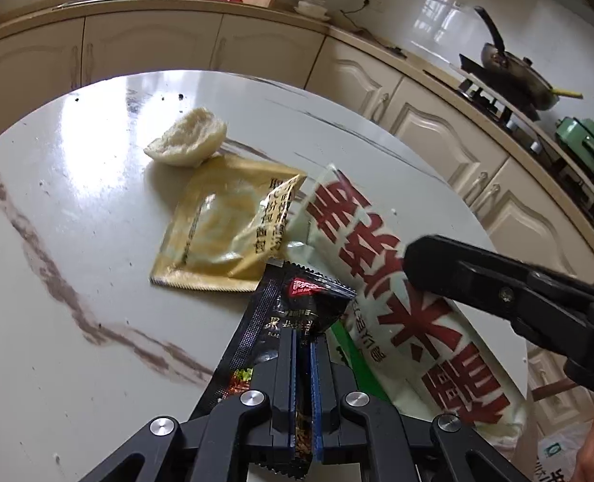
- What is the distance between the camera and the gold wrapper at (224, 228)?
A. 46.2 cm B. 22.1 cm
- B
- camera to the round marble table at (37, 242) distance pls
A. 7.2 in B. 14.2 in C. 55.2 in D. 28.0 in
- A
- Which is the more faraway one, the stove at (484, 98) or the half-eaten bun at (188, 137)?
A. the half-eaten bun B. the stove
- B
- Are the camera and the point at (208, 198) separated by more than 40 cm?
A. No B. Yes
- A
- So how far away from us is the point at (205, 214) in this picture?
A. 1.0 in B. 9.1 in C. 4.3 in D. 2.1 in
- B
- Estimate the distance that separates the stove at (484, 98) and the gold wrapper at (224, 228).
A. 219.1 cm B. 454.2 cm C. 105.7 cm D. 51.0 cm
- C
